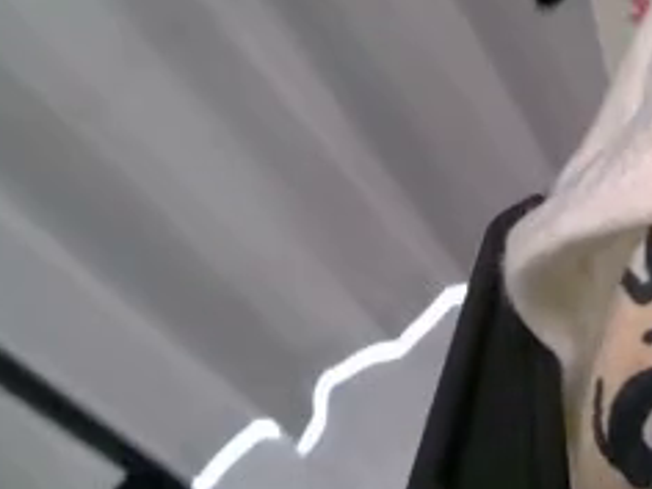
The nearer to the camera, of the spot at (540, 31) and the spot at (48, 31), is the spot at (48, 31).
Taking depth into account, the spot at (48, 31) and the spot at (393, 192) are 0.57 metres apart.
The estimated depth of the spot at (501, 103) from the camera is 1.47 metres.
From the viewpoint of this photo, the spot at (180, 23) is 1.26 metres away.
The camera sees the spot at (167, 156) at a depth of 1.37 metres.
